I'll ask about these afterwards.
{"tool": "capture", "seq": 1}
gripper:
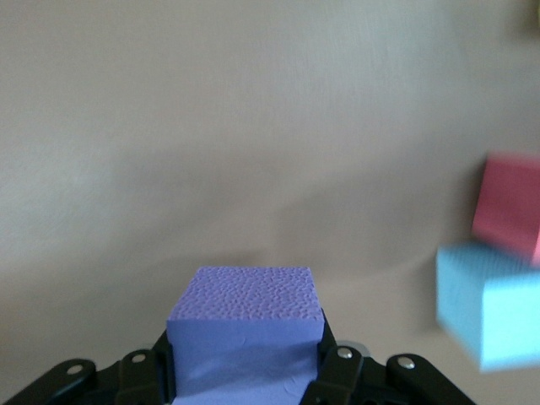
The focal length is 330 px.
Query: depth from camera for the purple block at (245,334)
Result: approx. 12.5 cm
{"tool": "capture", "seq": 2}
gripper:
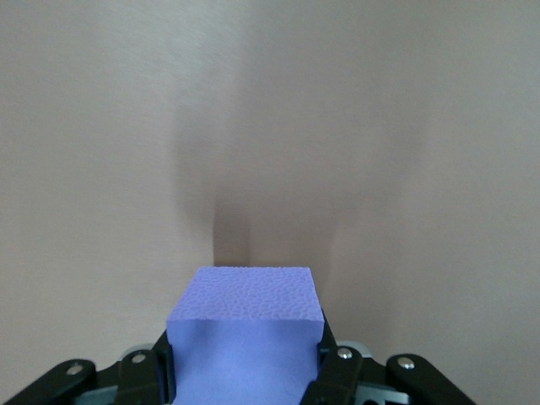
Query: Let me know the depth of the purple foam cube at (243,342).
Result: approx. 12.2 cm
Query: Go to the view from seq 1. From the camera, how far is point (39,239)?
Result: approx. 24.6 cm
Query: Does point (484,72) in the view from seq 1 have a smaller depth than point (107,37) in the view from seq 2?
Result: no
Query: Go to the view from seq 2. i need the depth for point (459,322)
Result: approx. 21.9 cm
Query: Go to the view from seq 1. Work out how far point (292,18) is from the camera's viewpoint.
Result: approx. 21.3 cm
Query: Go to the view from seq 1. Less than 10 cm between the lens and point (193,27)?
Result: no
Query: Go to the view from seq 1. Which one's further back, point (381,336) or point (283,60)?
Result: point (381,336)
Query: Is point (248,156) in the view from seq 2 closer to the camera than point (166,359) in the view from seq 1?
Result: no
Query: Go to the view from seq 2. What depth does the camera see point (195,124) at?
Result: approx. 18.4 cm
